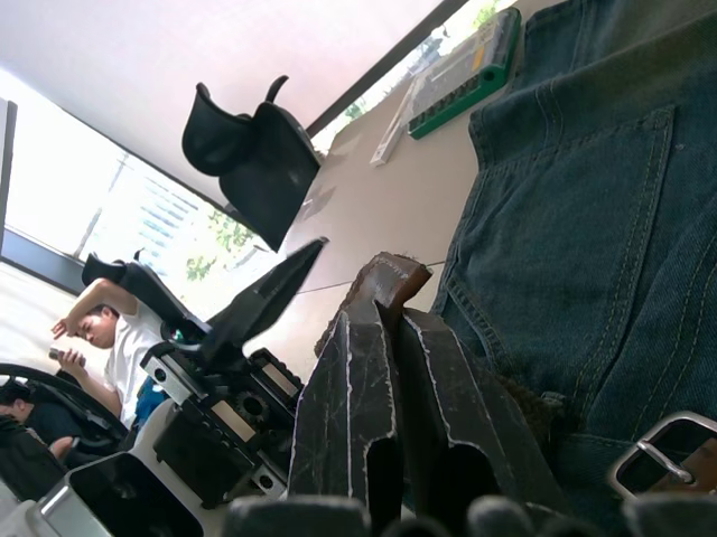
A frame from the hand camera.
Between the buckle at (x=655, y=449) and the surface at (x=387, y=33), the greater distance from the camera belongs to the surface at (x=387, y=33).
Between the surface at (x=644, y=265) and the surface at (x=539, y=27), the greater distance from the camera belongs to the surface at (x=539, y=27).
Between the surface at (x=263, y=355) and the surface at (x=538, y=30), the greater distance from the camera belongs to the surface at (x=538, y=30).
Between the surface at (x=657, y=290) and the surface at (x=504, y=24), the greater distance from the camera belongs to the surface at (x=504, y=24).
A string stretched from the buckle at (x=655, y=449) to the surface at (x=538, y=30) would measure 406 mm.
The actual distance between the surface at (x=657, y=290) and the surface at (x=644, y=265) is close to 18 mm.
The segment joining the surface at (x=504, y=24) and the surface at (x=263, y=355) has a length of 456 mm.
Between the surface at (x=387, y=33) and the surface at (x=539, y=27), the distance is 476 mm.
